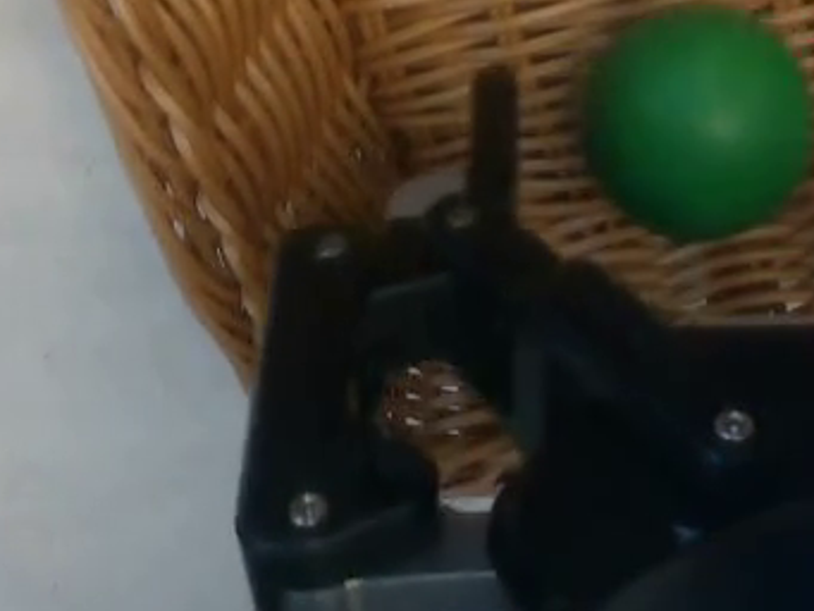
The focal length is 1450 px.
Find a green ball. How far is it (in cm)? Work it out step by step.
Pixel: (698, 113)
Edge pixels: (699, 8), (699, 239)
Span in pixels = 239 − 8 = 231 px
Physical span ≈ 4.3 cm
Distance = focal length × physical span / span in pixels = 1450 × 4.3 / 231 = 27.0 cm
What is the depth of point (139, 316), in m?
0.333
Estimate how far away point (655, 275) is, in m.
0.297
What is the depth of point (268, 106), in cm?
26.3
